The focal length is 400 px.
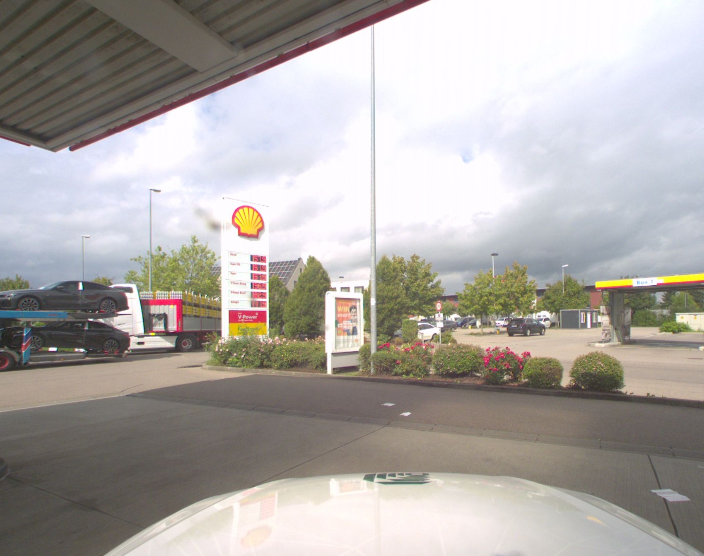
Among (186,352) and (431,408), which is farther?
(186,352)

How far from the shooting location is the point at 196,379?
12.8 metres

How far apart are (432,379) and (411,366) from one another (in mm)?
1038

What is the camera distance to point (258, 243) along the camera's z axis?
18865 mm

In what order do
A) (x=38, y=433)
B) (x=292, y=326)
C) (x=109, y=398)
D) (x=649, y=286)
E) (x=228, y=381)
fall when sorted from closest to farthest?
(x=38, y=433)
(x=109, y=398)
(x=228, y=381)
(x=649, y=286)
(x=292, y=326)

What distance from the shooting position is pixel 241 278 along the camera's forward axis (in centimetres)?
1813

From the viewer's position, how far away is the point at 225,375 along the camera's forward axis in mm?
13572

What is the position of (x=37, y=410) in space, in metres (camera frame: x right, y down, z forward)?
(-6.15, 2.61, 8.34)

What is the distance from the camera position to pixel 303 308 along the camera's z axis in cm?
3280

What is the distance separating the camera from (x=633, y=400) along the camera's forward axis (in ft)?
22.7

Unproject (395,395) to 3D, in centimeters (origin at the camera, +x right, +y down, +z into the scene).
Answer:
(97, 254, 856)

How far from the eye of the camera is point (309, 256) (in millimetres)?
35129

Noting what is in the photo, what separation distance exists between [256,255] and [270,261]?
0.65 metres

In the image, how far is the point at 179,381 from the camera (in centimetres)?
1227

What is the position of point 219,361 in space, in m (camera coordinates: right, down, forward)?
(-5.06, 3.23, 15.86)

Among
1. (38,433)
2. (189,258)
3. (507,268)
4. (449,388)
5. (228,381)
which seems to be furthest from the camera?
(189,258)

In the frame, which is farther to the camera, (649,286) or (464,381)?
(649,286)

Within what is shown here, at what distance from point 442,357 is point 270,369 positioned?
6449mm

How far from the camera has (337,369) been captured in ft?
46.2

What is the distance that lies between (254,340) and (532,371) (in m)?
9.80

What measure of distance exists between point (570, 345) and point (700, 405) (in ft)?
59.1

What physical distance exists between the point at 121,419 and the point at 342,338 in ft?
23.6

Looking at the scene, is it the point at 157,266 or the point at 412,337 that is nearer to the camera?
the point at 412,337
